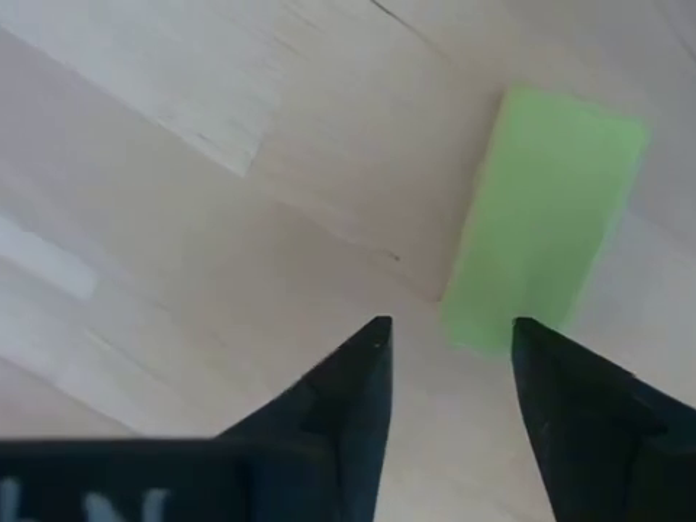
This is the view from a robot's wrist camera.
pointing line of jaws within 4.6 centimeters of the light green block @ (x=544, y=218)
Write 1 for yes and 0 for no.
=> 1
how far away is the light green block @ (x=544, y=218) from the camera in this shot
In cm, please. Round it.
=> 11 centimeters
